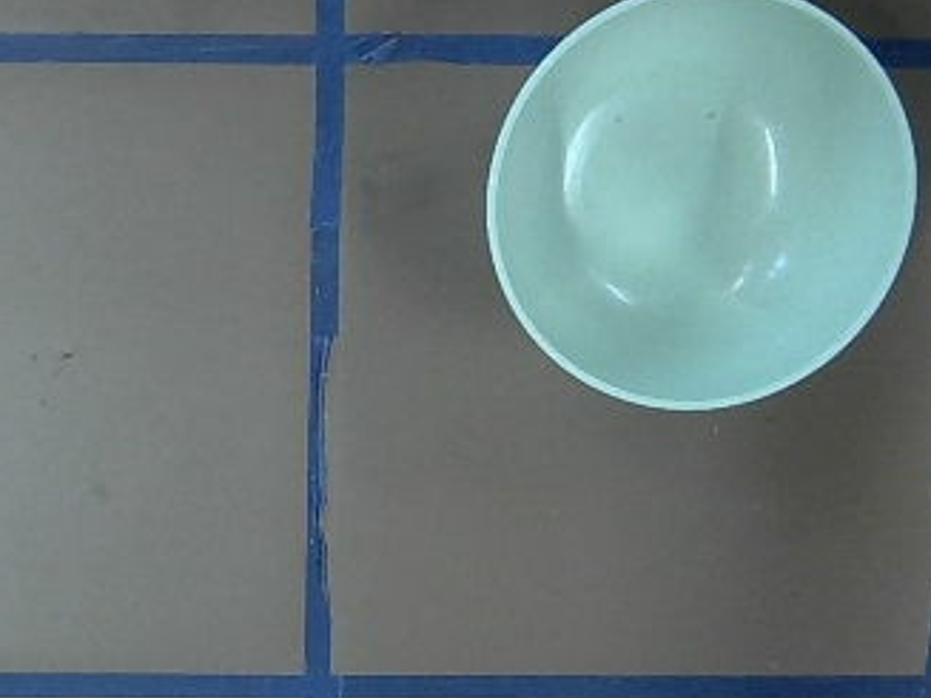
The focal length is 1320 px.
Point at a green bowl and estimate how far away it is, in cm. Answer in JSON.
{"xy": [704, 163], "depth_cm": 46.4}
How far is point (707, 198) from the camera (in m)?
0.47
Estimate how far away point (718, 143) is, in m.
0.46
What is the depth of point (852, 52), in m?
0.41
